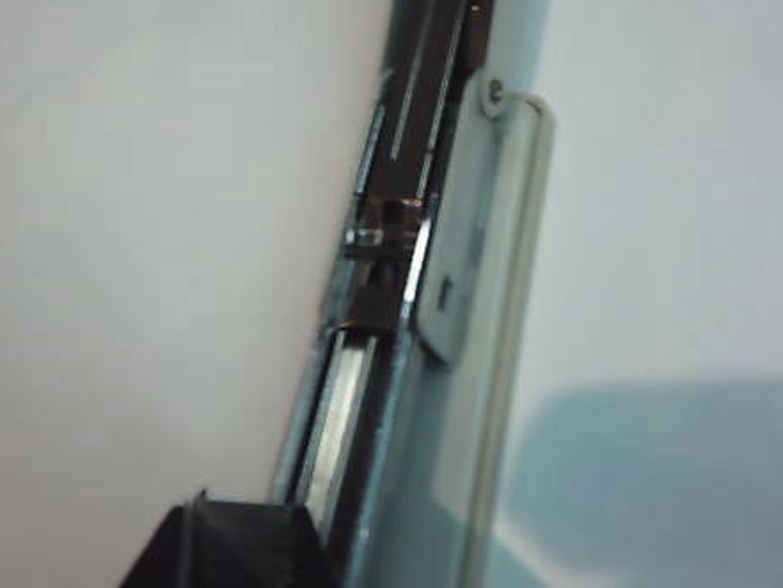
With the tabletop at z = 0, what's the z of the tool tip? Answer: 2 inches.
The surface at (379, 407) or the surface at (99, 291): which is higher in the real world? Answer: The surface at (379, 407).
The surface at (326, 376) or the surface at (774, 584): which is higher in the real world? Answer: The surface at (326, 376).
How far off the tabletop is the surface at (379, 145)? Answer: 1 inch.
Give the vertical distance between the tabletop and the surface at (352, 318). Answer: 1 inch.
